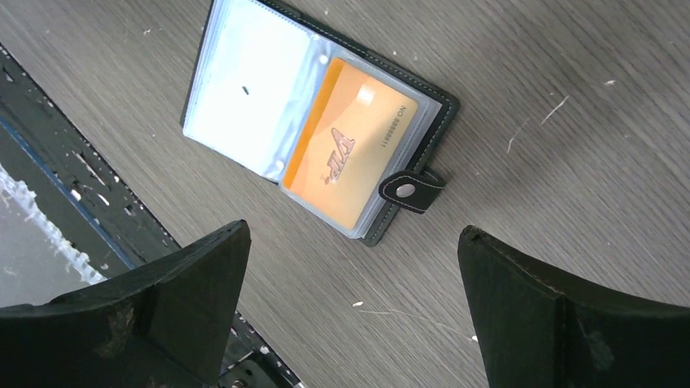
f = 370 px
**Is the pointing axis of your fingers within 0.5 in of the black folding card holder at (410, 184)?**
no

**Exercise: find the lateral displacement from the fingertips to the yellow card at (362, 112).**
From here, 0.2 in right.

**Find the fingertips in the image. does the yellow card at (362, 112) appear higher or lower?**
The yellow card at (362, 112) is higher in the image.

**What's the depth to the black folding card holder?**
That's 7.0 in.

